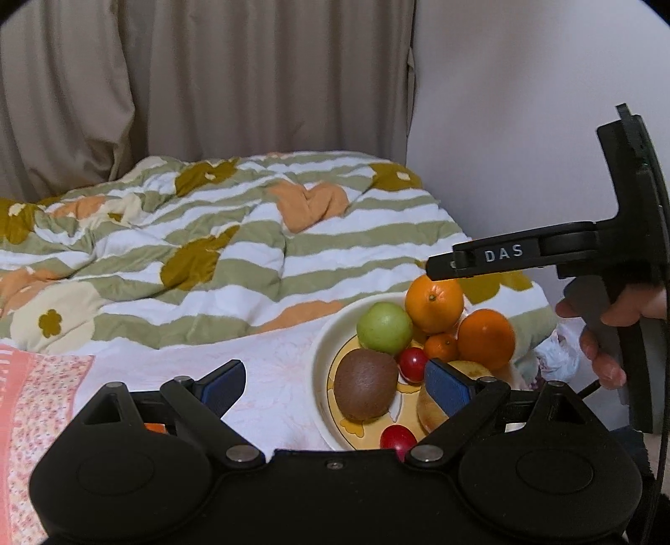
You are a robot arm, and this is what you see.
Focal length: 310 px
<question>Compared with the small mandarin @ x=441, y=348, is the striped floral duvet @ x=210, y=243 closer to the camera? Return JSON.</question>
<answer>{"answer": false}</answer>
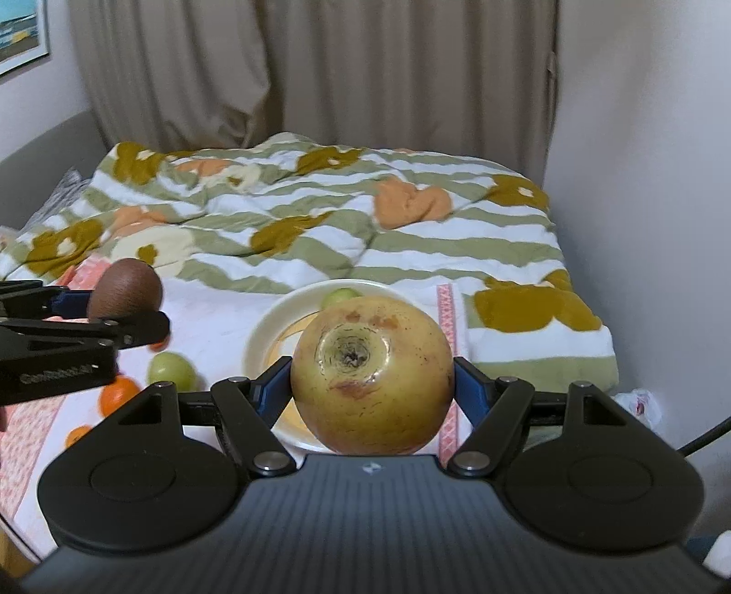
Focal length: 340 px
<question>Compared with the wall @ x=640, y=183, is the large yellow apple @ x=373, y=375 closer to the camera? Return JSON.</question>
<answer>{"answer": true}</answer>
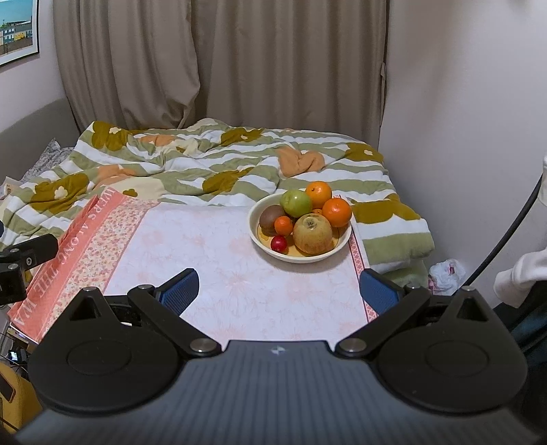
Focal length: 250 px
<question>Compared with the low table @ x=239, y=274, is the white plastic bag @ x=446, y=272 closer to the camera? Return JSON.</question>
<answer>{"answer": false}</answer>
